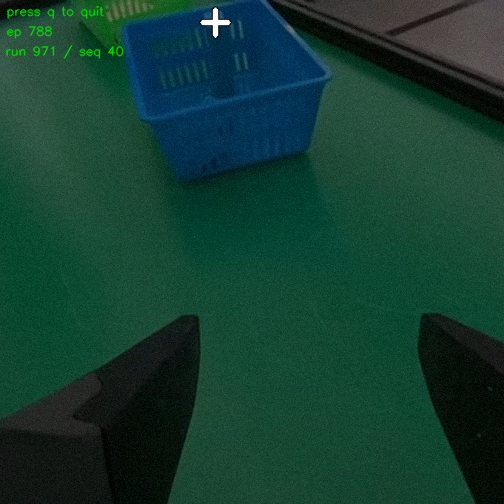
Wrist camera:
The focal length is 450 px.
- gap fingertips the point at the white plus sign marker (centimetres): 27.3
